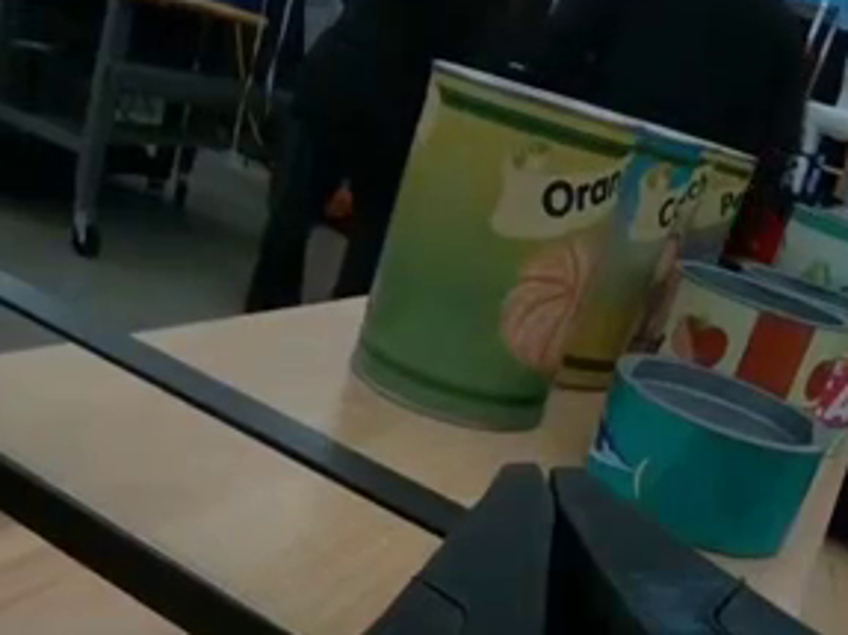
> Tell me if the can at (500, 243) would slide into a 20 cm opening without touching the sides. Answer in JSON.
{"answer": true}
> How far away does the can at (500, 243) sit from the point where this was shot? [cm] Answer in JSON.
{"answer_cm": 27.5}
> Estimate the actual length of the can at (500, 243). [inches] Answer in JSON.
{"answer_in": 3.9}
